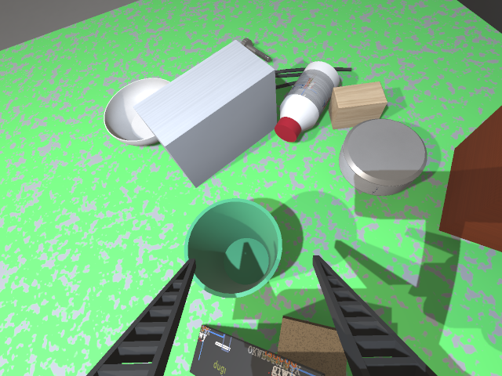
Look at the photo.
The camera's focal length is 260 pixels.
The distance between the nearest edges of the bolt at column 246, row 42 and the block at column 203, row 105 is 2.7 inches.
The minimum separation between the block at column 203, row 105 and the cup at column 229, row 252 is 2.8 inches.
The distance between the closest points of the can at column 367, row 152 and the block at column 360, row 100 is 0.5 inches.
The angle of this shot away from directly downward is 25 degrees.
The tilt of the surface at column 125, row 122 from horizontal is 31 degrees.
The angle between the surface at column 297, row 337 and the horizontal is 0 degrees.
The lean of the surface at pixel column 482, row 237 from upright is 0 degrees.
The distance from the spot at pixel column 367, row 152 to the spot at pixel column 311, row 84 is 4.1 inches.
